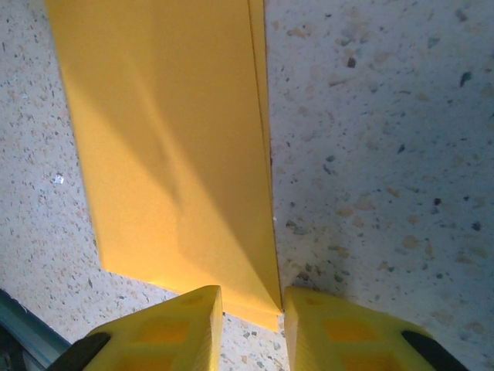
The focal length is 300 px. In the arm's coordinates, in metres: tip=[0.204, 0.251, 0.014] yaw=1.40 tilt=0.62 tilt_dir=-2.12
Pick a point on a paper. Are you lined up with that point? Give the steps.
Paper: pixel (164, 76)
Going straight down, the gripper lands at: (262, 292)
Offset right in the picture ≈ -0.035 m
Offset up in the picture ≈ 0.068 m
Picture right, in the arm's axes = (cos(yaw), sin(yaw)) = (cos(1.40), sin(1.40)) = (0.170, 0.985)
Picture up, in the arm's axes = (-sin(yaw), cos(yaw)) = (-0.985, 0.170)
Move = offset right · picture right + offset up · picture up = -0.035 · (0.170, 0.985) + 0.068 · (-0.985, 0.170) = (-0.073, -0.023) m
Goal = tip + move = (0.204, 0.251) + (-0.073, -0.023) = (0.131, 0.228) m
Length of the move = √((-0.073)² + (-0.023)²) = 0.077 m
Lined up (within 0.02 m)? 0.077 ≥ 0.02, so no
